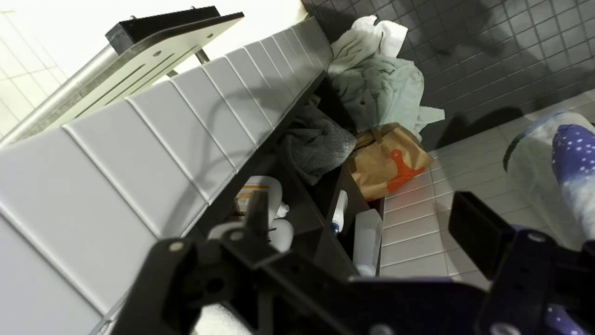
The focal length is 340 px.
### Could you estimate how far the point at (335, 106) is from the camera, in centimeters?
I'd say 110.1 centimeters.

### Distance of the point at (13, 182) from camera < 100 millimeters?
No.

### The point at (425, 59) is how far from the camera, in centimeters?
107.9 centimeters.

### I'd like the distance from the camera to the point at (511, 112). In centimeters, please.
I'd estimate 109.7 centimeters.

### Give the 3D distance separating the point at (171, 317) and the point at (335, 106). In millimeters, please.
Best guess: 1057 millimeters.

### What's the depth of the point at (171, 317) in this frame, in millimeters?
It's 81 millimeters away.

